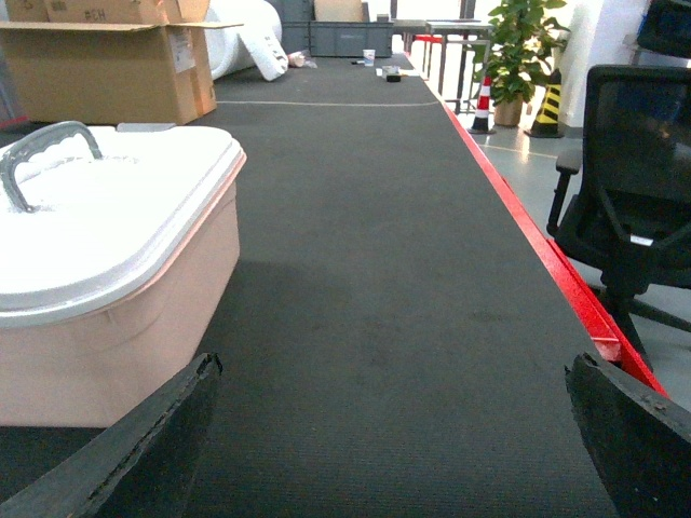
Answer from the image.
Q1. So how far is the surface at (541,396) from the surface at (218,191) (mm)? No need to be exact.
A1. About 337 millimetres apart.

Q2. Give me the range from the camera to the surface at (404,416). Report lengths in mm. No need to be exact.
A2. Looks like 356 millimetres.

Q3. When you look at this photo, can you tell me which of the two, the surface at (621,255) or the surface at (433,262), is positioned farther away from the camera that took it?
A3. The surface at (621,255), it's more distant.

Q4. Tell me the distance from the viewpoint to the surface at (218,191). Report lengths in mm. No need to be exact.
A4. The surface at (218,191) sits about 392 millimetres away.

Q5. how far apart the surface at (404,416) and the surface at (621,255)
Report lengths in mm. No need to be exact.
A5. Just about 1256 millimetres.

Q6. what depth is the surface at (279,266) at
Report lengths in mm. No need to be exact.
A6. 557 millimetres, roughly.

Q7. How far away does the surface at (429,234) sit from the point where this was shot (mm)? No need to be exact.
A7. Looks like 643 millimetres.

